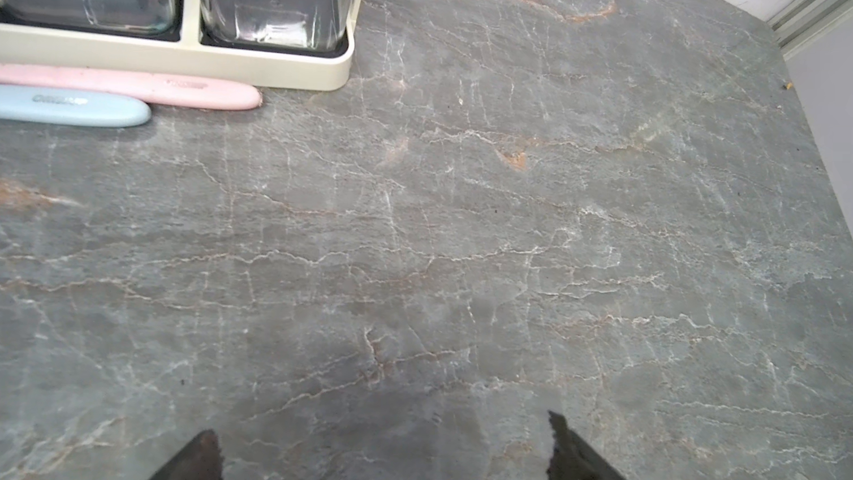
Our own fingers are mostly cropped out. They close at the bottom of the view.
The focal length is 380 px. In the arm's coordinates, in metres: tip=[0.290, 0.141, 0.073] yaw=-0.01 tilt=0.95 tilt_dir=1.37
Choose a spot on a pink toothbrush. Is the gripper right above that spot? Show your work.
Pink toothbrush: at (167, 89)
Where the gripper would land: (345, 451)
Offset right in the image ≈ -0.093 m
Offset up in the image ≈ 0.137 m
Image right, in the arm's axes = (cos(yaw), sin(yaw)) = (cos(-0.01), sin(-0.01)) = (1.000, -0.010)
Image up, in the arm's axes = (-sin(yaw), cos(yaw)) = (0.010, 1.000)
Move = offset right × image right + offset up × image up = -0.093 × (1.000, -0.010) + 0.137 × (0.010, 1.000) = (-0.092, 0.138) m
Goal = tip + move = (0.290, 0.141) + (-0.092, 0.138) = (0.198, 0.279) m
Distance to move = √((-0.092)² + 0.138²) = 0.166 m
Lined up (within 0.02 m)? 0.166 ≥ 0.02, so no
